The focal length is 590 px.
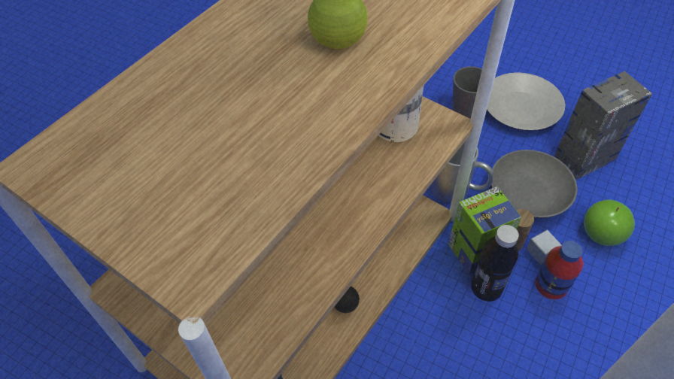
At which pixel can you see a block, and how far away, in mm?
[541,246], 970 mm

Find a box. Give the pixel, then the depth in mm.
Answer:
(602, 123), 977 mm

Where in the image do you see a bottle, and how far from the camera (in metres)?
(496, 264), 0.862 metres

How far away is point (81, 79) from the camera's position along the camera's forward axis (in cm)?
128.4

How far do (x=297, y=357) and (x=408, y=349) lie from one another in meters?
0.169

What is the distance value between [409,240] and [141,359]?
463mm

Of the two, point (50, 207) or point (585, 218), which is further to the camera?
point (585, 218)

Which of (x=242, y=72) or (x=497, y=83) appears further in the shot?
(x=497, y=83)

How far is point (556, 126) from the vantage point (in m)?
1.173

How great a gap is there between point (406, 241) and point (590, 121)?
37.0 cm

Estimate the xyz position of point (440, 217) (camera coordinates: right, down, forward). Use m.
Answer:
(0.180, 0.049, 1.033)

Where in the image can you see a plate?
[525, 101]

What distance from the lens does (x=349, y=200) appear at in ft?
2.544

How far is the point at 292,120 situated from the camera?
54.7cm

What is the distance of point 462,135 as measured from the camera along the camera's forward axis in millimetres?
838

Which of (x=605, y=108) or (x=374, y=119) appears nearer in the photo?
(x=374, y=119)

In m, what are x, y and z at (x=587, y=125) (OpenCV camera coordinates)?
(0.426, -0.108, 1.011)

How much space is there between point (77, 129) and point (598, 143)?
32.85 inches

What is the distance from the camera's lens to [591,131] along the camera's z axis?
100.7 cm

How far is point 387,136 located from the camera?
82.1 cm

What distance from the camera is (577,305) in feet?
3.099
